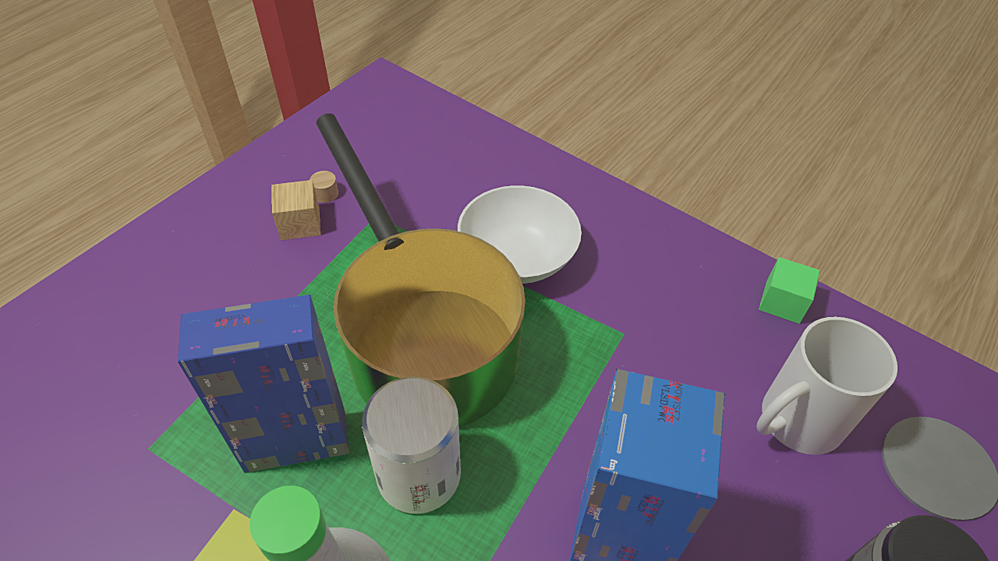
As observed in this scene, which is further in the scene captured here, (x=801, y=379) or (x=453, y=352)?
(x=453, y=352)

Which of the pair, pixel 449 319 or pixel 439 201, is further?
pixel 439 201

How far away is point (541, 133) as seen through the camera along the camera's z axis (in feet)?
7.269

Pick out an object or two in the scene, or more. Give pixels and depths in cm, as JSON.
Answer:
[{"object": "block", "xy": [789, 290], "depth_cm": 73.5}, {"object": "coaster", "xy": [940, 468], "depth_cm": 65.9}]

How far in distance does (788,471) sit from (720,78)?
6.547ft

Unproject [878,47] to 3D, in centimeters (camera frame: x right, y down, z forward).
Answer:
(131.6, -80.8, 253.7)

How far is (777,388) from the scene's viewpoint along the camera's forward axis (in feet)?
2.164

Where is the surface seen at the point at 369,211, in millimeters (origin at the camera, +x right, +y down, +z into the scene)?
(-126, -67, 712)

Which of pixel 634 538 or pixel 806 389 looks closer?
pixel 634 538

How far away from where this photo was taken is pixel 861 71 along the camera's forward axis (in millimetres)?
2449

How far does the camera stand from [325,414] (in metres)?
0.599

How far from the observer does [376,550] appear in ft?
1.361

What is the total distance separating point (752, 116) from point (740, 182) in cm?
31.5

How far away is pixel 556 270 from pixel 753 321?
21.4 centimetres

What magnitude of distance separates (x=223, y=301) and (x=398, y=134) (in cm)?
31.4

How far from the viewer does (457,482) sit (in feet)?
2.069

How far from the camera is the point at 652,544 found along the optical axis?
0.511 metres

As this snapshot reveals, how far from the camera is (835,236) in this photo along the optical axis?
1.975 meters
